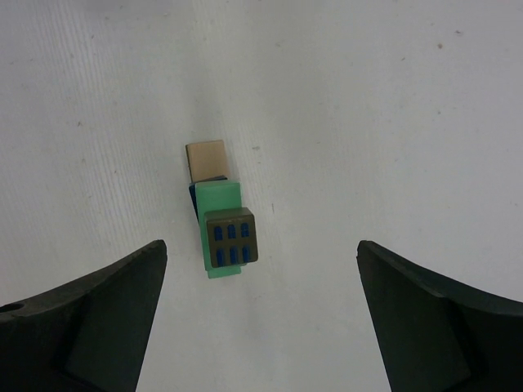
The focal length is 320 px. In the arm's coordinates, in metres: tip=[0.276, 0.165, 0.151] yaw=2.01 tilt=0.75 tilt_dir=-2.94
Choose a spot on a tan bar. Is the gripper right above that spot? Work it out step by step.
Tan bar: at (207, 158)
Spot straight below the gripper: (250, 221)
Offset right in the image ≈ -0.022 m
Offset up in the image ≈ 0.035 m
Image right, in the arm's axes = (cos(yaw), sin(yaw)) = (cos(2.01), sin(2.01)) = (-0.425, 0.905)
Image up, in the arm's axes = (-sin(yaw), cos(yaw)) = (-0.905, -0.425)
Move = offset right · image right + offset up · image up = -0.022 · (-0.425, 0.905) + 0.035 · (-0.905, -0.425) = (-0.022, -0.035) m
Goal = tip + move = (0.276, 0.165) + (-0.022, -0.035) = (0.254, 0.130) m
Distance to move = √((-0.022)² + (-0.035)²) = 0.041 m
Lined up (within 0.02 m)? 0.041 ≥ 0.02, so no
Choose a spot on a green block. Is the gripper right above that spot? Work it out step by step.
Green block: at (221, 196)
Spot straight below the gripper: (250, 221)
Offset right in the image ≈ -0.016 m
Offset up in the image ≈ 0.011 m
Image right, in the arm's axes = (cos(yaw), sin(yaw)) = (cos(2.01), sin(2.01)) = (-0.425, 0.905)
Image up, in the arm's axes = (-sin(yaw), cos(yaw)) = (-0.905, -0.425)
Move = offset right · image right + offset up · image up = -0.016 · (-0.425, 0.905) + 0.011 · (-0.905, -0.425) = (-0.003, -0.019) m
Goal = tip + move = (0.276, 0.165) + (-0.003, -0.019) = (0.273, 0.146) m
Distance to move = √((-0.003)² + (-0.019)²) = 0.019 m
Lined up (within 0.02 m)? 0.019 < 0.02, so yes
